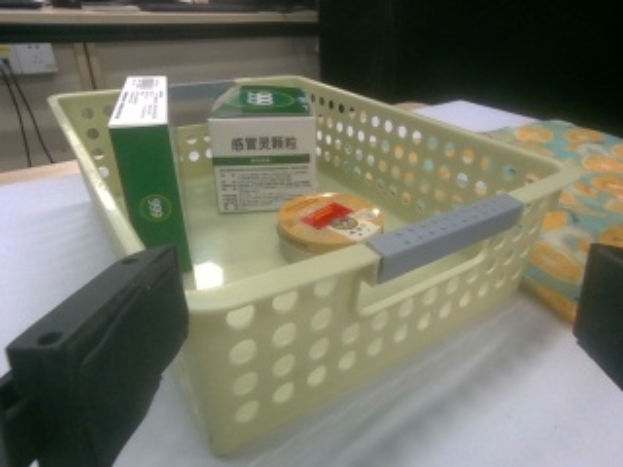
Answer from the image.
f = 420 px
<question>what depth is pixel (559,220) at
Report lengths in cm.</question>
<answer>32.8</answer>
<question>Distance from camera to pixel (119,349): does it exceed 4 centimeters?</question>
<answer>Yes</answer>
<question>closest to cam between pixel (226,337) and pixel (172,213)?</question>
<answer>pixel (226,337)</answer>
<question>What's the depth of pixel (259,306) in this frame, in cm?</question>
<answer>13.0</answer>
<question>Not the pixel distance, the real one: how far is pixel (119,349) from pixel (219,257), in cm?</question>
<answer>21.4</answer>
